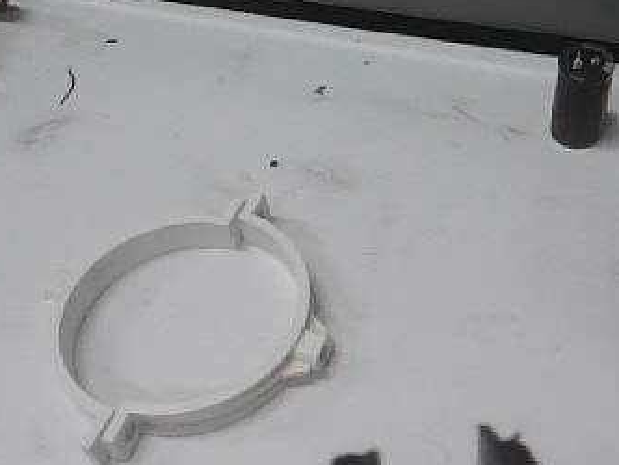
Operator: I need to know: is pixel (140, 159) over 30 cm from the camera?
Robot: Yes
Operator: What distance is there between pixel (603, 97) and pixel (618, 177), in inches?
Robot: Roughly 1.8 in in a straight line.
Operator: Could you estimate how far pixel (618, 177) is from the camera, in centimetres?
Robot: It's roughly 48.8 cm from the lens.
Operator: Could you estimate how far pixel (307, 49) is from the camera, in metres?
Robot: 0.587 m.
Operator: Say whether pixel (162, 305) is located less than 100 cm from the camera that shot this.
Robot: Yes
